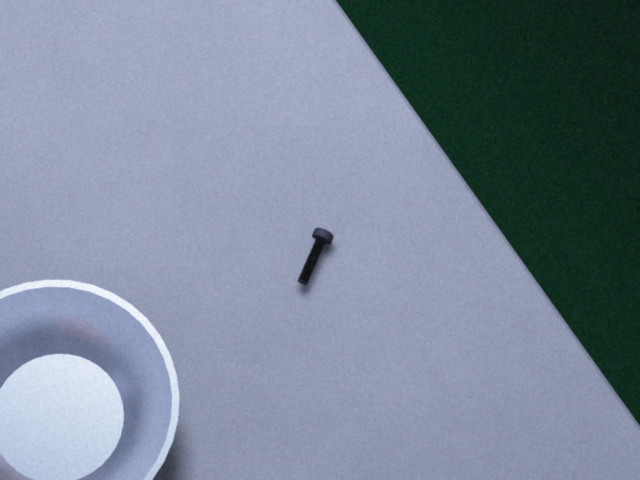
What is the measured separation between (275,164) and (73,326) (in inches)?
4.78

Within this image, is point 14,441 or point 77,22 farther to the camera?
point 77,22

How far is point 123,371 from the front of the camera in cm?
87.2

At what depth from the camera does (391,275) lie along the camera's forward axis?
894 mm

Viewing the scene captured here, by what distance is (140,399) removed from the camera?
86.6 centimetres

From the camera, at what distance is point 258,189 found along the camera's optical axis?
2.974 ft

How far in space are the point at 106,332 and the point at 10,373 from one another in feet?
0.155

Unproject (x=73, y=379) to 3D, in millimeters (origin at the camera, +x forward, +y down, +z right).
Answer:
(875, 62, -110)

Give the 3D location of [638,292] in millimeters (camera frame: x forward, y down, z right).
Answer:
(1329, 36, 216)

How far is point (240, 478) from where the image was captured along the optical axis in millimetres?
866

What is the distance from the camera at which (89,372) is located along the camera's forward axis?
2.873 ft

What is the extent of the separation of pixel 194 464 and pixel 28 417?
77 mm

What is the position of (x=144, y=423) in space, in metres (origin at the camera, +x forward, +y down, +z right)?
(0.861, 0.081, -0.077)

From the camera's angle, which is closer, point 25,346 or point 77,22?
point 25,346

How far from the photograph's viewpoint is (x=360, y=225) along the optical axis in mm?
902

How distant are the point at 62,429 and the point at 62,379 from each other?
0.023m

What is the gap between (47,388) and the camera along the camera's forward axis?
873 mm

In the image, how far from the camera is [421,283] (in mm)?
893

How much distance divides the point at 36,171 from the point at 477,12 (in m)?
0.476

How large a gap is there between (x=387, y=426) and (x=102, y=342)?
13.2 cm
